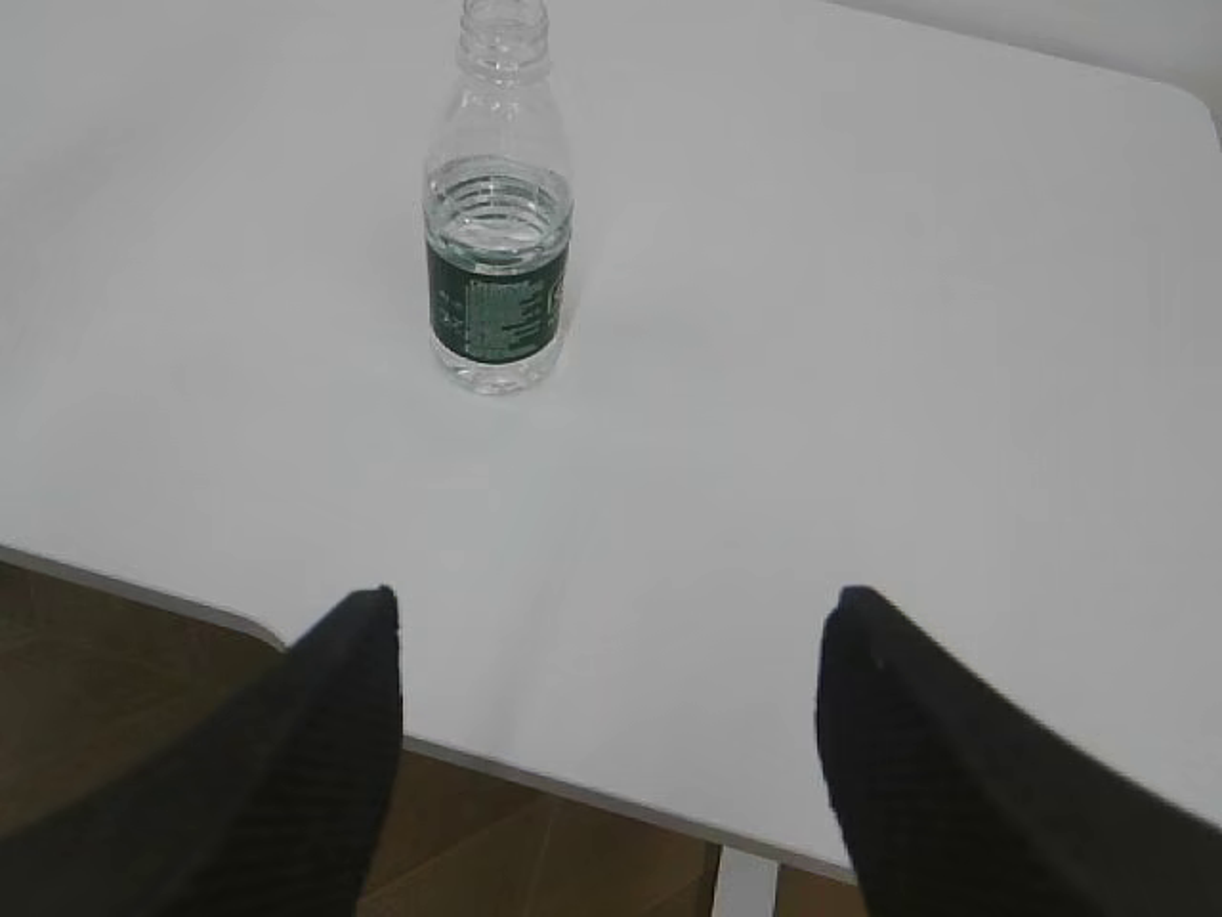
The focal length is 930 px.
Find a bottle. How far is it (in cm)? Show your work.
Position in the image: (499, 218)
Edges: (424, 196), (571, 196)
Size in the image = 571 - 424 = 147 px
Actual size ≈ 5.7 cm
Depth = focal length × actual size / size in the image = 930 × 5.7 / 147 = 36.1 cm
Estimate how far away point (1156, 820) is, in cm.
7.1
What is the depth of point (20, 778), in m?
0.978
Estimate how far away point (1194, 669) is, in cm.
39.2
